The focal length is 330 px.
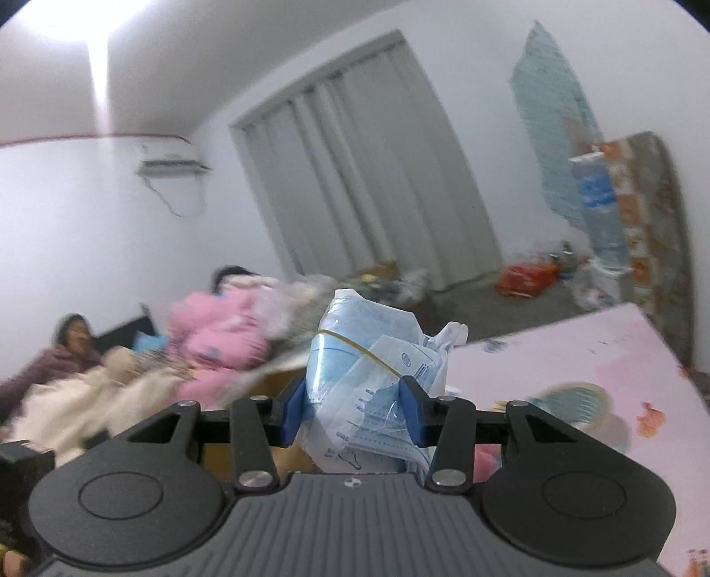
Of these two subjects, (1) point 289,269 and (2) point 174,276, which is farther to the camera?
(1) point 289,269

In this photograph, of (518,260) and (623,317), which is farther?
(518,260)

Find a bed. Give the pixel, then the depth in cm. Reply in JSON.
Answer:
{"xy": [133, 355], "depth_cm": 66.3}

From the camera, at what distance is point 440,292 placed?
117.14 inches

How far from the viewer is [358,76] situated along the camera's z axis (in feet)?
8.819

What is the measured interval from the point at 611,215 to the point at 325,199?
2.781 m

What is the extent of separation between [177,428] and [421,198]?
3.068 m

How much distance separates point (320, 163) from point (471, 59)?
1793 millimetres

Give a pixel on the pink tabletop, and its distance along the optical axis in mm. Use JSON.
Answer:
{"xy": [599, 346], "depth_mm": 409}

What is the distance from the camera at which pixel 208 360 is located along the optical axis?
0.875 metres

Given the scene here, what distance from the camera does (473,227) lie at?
9.201 feet

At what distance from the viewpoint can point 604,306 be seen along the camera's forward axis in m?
1.035

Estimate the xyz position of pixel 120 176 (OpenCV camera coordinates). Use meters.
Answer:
(-2.146, -1.160, 2.335)

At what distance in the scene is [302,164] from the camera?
3.202 meters

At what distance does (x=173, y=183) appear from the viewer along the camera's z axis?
290.3cm

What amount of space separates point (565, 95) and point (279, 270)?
2.917 meters

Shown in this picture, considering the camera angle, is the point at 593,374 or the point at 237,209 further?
the point at 237,209

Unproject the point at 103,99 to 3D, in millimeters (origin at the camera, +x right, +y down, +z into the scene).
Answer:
(-2136, -1734, 1794)

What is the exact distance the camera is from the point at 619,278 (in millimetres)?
848
